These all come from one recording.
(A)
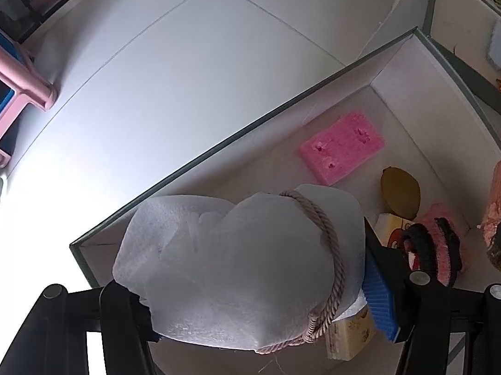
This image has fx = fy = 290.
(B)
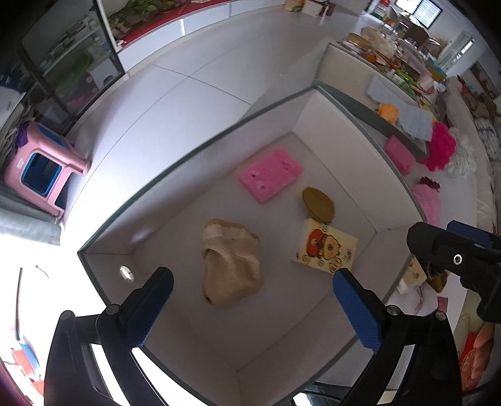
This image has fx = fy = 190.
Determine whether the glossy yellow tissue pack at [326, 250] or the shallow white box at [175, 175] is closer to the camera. Comparing how far the glossy yellow tissue pack at [326, 250] and the shallow white box at [175, 175] are from the camera, the nearer is the shallow white box.
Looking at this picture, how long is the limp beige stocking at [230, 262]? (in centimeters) In the real world, the longest dimension of the limp beige stocking at [230, 262] is about 7.7 cm.
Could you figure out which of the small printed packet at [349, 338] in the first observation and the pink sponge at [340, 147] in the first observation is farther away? Of the small printed packet at [349, 338] in the first observation and the pink sponge at [340, 147] in the first observation, the one farther from the camera is the pink sponge.
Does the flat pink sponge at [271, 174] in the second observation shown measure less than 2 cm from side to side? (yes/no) No
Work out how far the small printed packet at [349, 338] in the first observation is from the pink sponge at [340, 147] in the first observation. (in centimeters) Measured in 3D, the distance from the small printed packet at [349, 338] in the first observation to the pink sponge at [340, 147] in the first observation is 15.1 cm.
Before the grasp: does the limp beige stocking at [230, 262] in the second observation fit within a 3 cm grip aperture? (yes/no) No
